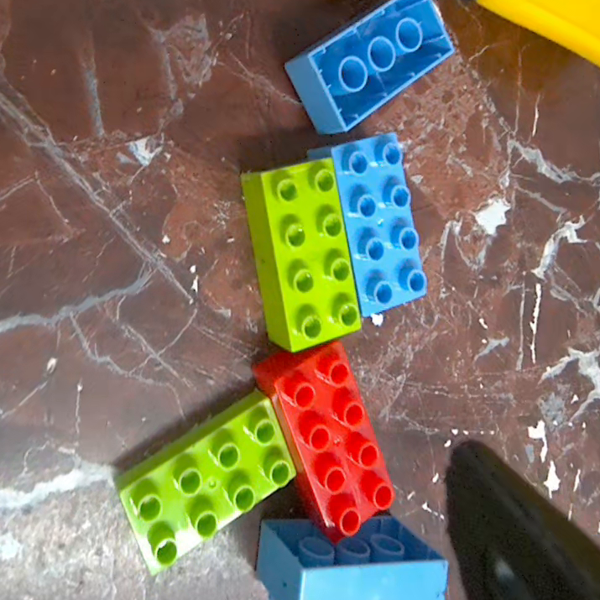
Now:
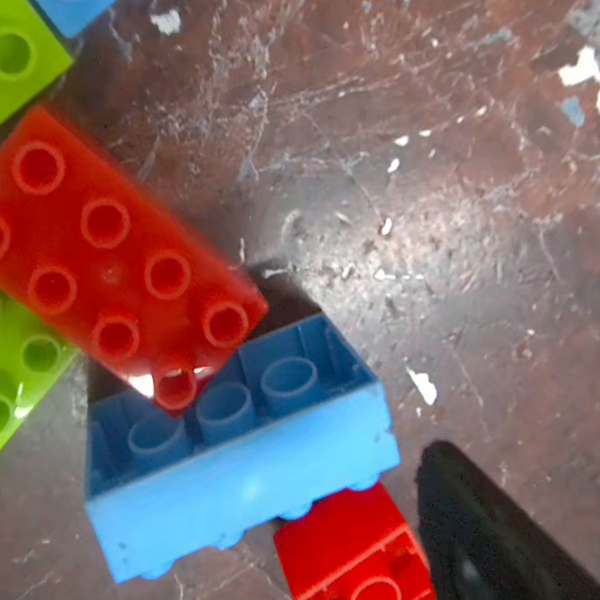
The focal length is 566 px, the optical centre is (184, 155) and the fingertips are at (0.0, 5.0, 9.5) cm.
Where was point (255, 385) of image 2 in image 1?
[369, 542]
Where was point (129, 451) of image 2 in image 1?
[303, 552]
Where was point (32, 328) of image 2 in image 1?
[279, 455]
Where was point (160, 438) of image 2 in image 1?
[323, 551]
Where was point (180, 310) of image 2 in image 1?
[361, 479]
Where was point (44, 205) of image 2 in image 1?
[331, 392]
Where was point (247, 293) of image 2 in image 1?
[390, 484]
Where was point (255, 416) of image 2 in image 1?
[371, 558]
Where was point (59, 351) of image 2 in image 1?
[288, 476]
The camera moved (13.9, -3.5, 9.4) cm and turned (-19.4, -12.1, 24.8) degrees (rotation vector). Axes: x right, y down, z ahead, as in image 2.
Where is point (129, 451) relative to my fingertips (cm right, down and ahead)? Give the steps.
Match in image 1: (303, 552)
Lens distortion: small
Corrected for the turn = (303, 552) rotated by (19.4, 12.1, -24.8) degrees = (518, 239)
Parallax in x = 518 - 129 = 389 px
Pixels from centre = 518 - 184 = 334 px
Depth = (focal length * move right - pixels from centre * move ahead) / parallax = (566 * 13.9 - 334 * 9.4) / 389 = (7867.4 - 3139.6) / 389 = 4727.8 / 389 = 12.2 cm
Right of the camera ~ -1.2 cm
Down from the camera ~ 6.0 cm
From the fingertips = (right, down, depth) - fingertips = (-1.2, 6.0, 12.2) - (0.0, 5.0, 9.5) = (-1.2, 1.0, 2.7) cm
Between the fingers? no
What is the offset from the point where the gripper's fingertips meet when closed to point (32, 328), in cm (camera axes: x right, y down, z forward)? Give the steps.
Match in image 1: (279, 455)
Lens distortion: small
Corrected for the turn = (279, 455) rotated by (19.4, 12.1, -24.8) degrees = (467, 169)
Parallax in x = 467 - 32 = 435 px
Pixels from centre = 467 - 184 = 283 px
Depth = (focal length * move right - pixels from centre * move ahead) / parallax = (566 * 13.9 - 283 * 9.4) / 435 = (7867.4 - 2660.2) / 435 = 5207.2 / 435 = 12.0 cm
Right of the camera ~ -3.2 cm
Down from the camera ~ 3.4 cm
From the fingertips = (right, down, depth) - fingertips = (-3.2, 3.4, 12.0) - (0.0, 5.0, 9.5) = (-3.2, -1.6, 2.5) cm
Between the fingers? no
